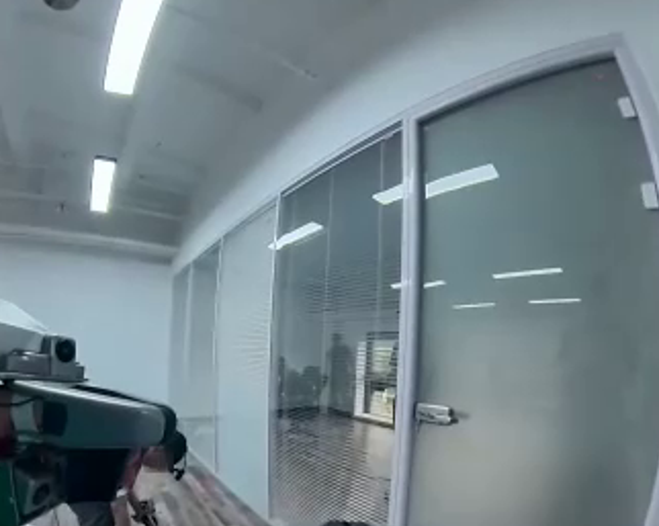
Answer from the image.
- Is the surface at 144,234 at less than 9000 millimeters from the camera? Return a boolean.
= True
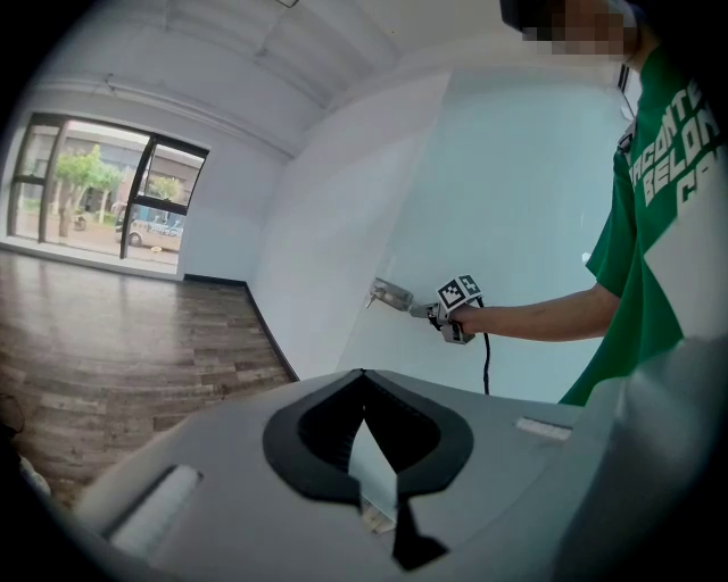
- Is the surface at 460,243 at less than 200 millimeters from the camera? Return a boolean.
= False
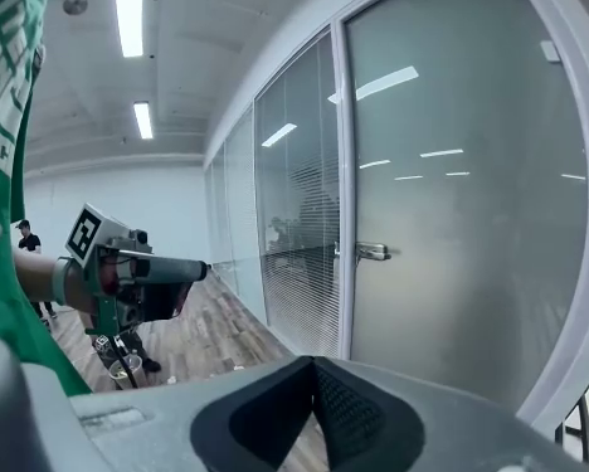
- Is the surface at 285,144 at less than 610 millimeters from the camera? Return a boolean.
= False
